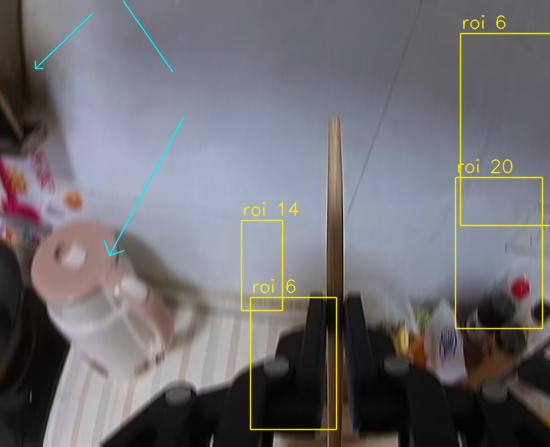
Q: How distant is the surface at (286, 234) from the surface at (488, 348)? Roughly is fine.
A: 38 cm
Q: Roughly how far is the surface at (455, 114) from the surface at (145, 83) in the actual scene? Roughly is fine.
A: 33 cm
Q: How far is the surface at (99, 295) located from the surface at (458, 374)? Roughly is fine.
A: 47 cm
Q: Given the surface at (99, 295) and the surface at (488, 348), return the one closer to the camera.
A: the surface at (99, 295)
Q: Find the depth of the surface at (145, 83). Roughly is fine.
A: 30 cm
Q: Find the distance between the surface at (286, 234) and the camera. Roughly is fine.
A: 43 cm
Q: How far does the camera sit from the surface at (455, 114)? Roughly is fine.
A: 27 cm
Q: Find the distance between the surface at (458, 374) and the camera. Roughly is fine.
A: 35 cm
